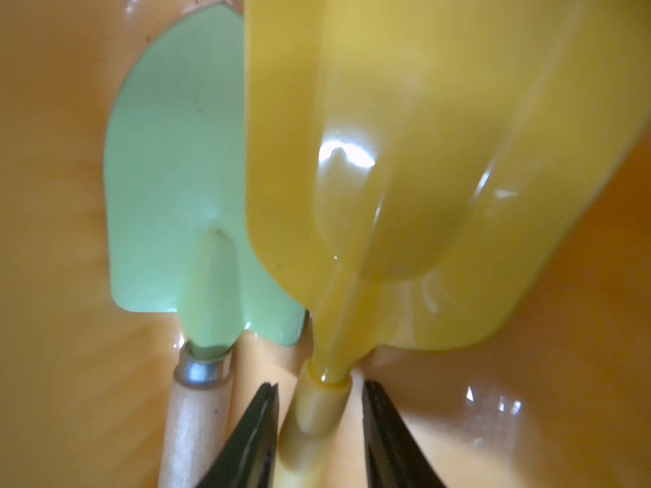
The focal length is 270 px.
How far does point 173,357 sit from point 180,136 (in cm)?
8.8

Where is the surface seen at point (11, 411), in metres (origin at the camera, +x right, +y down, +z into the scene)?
(-0.090, 0.045, 0.073)

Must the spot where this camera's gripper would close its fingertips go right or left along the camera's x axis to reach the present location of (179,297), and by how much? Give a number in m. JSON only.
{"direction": "left", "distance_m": 0.049}

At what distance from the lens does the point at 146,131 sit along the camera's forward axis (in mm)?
81

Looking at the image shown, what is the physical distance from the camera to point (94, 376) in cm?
9.3

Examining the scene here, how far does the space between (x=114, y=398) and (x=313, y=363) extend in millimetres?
83

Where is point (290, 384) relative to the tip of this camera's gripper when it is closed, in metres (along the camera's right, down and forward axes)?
(-0.009, 0.000, 0.010)

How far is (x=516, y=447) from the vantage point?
8.6 cm

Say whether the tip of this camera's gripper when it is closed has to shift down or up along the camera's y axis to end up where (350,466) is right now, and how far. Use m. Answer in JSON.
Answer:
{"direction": "down", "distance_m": 0.030}

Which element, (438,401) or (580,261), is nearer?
(580,261)

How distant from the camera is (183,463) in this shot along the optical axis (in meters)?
0.10

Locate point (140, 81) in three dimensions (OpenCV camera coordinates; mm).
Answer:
(-54, -44, 77)

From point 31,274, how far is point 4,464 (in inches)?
2.01

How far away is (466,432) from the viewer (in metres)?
0.09

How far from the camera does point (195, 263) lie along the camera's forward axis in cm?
9.3

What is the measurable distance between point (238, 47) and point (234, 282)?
0.07 m

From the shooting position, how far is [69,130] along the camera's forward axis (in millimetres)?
79

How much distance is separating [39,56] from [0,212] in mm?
40

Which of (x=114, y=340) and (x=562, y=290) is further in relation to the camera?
(x=114, y=340)

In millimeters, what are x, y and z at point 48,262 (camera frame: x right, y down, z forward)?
(-85, 5, 79)

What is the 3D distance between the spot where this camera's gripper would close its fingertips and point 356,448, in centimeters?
2.8

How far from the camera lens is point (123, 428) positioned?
10.4 centimetres

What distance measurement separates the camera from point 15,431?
0.244 ft

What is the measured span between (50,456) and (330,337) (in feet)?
0.33

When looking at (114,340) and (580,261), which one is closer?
(580,261)
